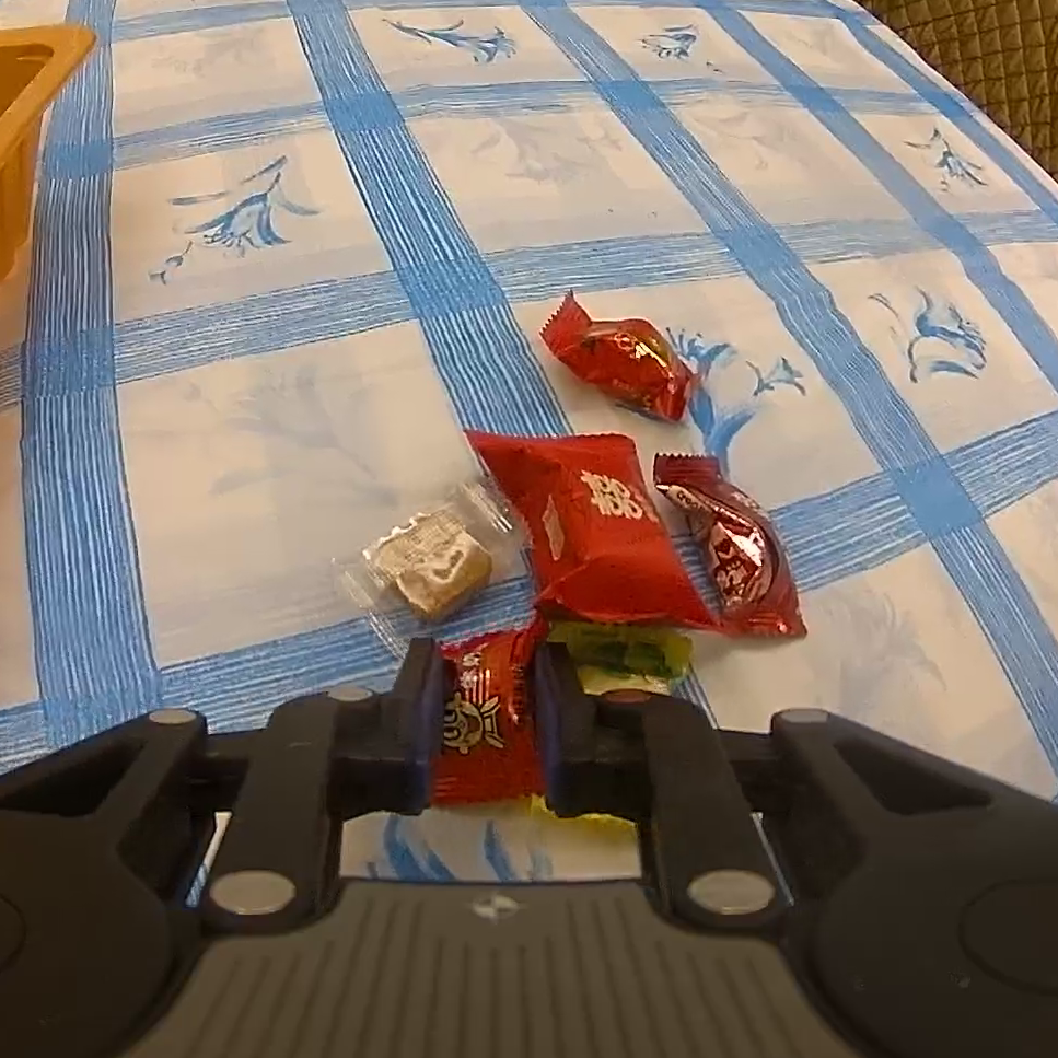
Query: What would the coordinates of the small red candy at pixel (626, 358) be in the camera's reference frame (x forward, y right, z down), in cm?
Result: (21.5, 3.6, -2.7)
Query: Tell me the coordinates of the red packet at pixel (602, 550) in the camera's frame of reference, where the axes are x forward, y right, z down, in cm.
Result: (16.4, 2.2, 1.8)
